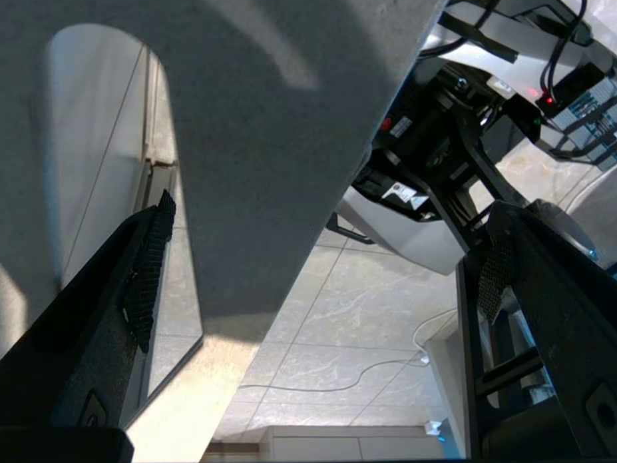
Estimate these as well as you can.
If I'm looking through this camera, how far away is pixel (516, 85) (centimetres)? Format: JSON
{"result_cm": 73.5}
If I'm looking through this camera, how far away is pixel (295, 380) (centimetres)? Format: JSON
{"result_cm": 210.1}
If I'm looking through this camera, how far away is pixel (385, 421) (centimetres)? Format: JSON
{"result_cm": 265.4}
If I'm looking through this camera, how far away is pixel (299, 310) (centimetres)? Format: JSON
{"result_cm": 164.1}
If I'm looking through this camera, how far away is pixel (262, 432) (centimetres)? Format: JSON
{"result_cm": 260.6}
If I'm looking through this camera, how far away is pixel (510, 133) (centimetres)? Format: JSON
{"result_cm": 96.9}
